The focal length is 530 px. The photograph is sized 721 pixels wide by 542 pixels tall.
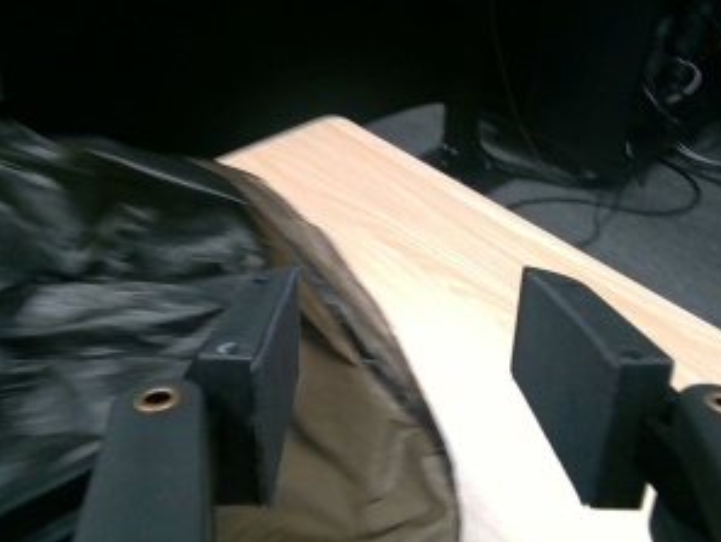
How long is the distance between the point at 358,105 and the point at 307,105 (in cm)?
17.0

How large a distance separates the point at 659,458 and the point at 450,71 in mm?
1621

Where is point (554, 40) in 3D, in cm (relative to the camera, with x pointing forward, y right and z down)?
(143.7, 53.1, -63.2)

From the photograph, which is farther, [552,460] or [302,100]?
[302,100]

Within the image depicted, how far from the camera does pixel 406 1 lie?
139.1 cm

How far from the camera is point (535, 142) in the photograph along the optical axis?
166.0 cm

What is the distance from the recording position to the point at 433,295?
0.425 metres

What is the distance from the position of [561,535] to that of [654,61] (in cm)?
161.3

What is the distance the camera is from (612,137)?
1516mm

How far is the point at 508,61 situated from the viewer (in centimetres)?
154.8

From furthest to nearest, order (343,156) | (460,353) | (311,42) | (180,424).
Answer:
(311,42)
(343,156)
(460,353)
(180,424)

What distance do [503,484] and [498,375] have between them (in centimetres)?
7.8

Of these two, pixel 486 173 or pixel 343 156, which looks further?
pixel 486 173

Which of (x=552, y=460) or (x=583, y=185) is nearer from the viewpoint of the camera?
(x=552, y=460)

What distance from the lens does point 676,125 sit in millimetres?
1671

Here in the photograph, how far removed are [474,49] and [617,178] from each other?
0.604 m

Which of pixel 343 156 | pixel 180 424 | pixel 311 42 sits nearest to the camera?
pixel 180 424

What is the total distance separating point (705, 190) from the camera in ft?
5.375

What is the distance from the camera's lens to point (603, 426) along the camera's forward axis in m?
0.073

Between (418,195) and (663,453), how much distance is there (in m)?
0.470

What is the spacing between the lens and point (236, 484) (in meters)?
0.074

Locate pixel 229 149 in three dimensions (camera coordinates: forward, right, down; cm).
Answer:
(133.6, -33.3, -30.9)

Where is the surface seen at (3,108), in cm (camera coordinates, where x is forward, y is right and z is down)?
(100.1, -68.8, -31.4)
